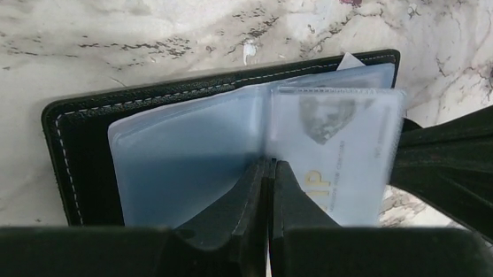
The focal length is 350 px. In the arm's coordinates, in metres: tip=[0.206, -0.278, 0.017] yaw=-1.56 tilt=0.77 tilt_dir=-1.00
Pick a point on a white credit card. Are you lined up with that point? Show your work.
White credit card: pixel (337, 134)
Going straight down, the gripper lands at: (260, 160)
Gap right in the picture ~ 0.025 m
Gap up in the picture ~ 0.013 m
Picture right, in the arm's axes = (cos(yaw), sin(yaw)) = (cos(-1.56), sin(-1.56)) = (0.011, -1.000)
Picture up, in the arm's axes = (-sin(yaw), cos(yaw)) = (1.000, 0.011)
Move = gap right * picture right + gap up * picture up = 0.025 * (0.011, -1.000) + 0.013 * (1.000, 0.011) = (0.013, -0.025) m
Target = tip + move = (0.206, -0.278) + (0.013, -0.025) = (0.219, -0.303) m
Distance to move = sqrt(0.013**2 + (-0.025)**2) = 0.028 m
Lined up (within 0.02 m)? 0.028 >= 0.02, so no
